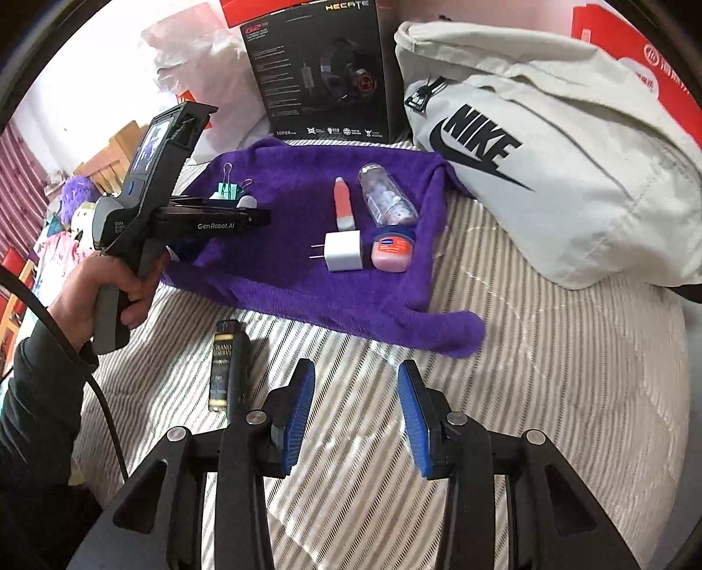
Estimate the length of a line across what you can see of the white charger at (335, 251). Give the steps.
True size ≈ 3.1 cm
Opposite edges: (334, 232), (337, 270)
Size in pixels = √((337 − 334)² + (270 − 232)²) = 38 px
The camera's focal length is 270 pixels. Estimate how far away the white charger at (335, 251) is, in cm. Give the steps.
Distance = focal length × true size / size in pixels = 270 × 3.1 / 38 = 22.0 cm
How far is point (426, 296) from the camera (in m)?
0.169
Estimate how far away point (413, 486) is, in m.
0.138
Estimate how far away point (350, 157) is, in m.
0.283
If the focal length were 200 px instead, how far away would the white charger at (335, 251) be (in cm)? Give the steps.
Distance = focal length × true size / size in pixels = 200 × 3.1 / 38 = 16.3 cm
